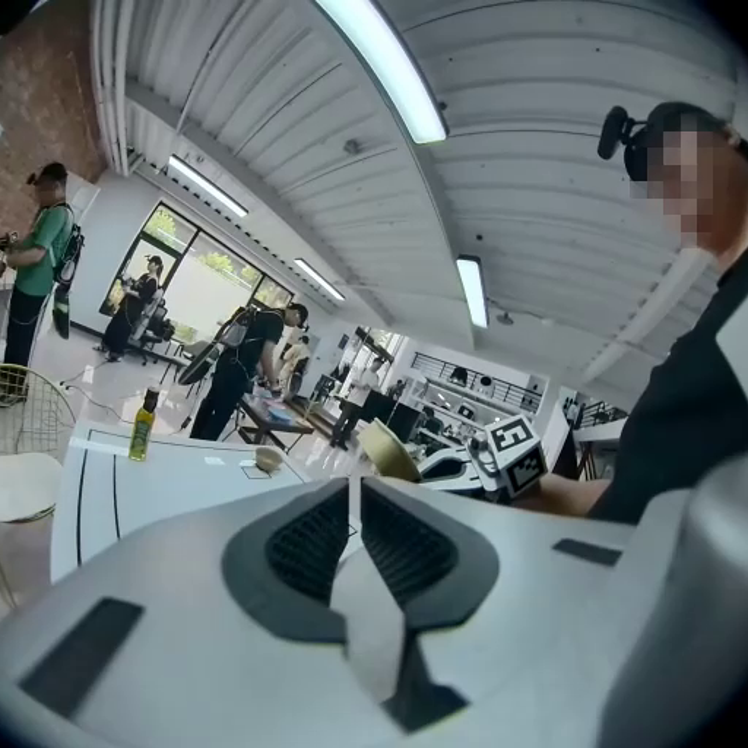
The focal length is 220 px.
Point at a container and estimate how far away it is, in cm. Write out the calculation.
Location: (383, 452)
Edges: (371, 467), (404, 445)
Span in the image = √((404 − 371)² + (467 − 445)²) = 40 px
True span ≈ 5.6 cm
Depth = focal length × true span / span in the image = 220 × 5.6 / 40 = 30.8 cm
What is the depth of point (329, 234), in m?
2.723
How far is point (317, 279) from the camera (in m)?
3.468
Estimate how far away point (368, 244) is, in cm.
260.7
